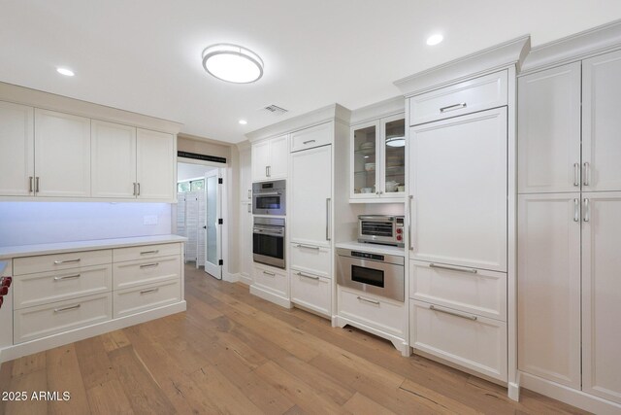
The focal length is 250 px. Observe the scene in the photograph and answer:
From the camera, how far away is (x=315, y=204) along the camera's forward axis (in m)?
3.04

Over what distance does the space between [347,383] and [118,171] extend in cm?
339

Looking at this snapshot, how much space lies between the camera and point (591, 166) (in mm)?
1615

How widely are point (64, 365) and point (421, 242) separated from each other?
328cm

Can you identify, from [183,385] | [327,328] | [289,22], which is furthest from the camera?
[327,328]

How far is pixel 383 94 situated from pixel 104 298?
12.3 ft

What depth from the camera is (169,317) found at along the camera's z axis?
3.09 m

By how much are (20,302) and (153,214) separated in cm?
158

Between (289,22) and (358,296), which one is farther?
(358,296)

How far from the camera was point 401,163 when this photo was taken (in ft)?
8.63

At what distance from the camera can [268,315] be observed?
124 inches

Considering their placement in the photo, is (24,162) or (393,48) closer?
(393,48)

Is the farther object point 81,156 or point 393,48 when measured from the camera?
point 81,156

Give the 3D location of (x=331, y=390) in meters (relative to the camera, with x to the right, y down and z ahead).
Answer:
(0.16, 1.39, 1.87)

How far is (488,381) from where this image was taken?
1.94 metres

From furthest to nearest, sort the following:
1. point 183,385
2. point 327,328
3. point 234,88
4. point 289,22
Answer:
point 327,328 → point 234,88 → point 183,385 → point 289,22

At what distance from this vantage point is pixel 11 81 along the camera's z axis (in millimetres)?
2234

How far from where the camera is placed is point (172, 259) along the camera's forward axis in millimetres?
3199

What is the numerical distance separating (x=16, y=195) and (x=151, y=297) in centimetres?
166

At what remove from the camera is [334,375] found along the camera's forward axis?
2031 mm

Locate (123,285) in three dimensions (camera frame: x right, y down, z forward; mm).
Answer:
(-2144, 891, 2816)

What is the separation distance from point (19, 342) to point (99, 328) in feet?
1.82

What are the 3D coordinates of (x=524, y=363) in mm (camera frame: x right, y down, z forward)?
(1609, 1168, 1846)
